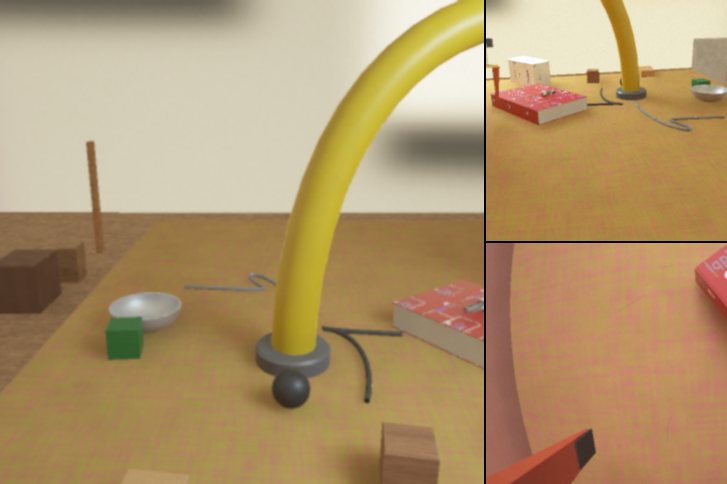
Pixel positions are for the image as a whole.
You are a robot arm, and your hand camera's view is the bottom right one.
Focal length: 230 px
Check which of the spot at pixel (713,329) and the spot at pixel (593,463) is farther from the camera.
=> spot at pixel (593,463)
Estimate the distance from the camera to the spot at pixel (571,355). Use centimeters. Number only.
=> 18.4
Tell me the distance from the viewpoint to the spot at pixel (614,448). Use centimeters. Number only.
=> 18.1
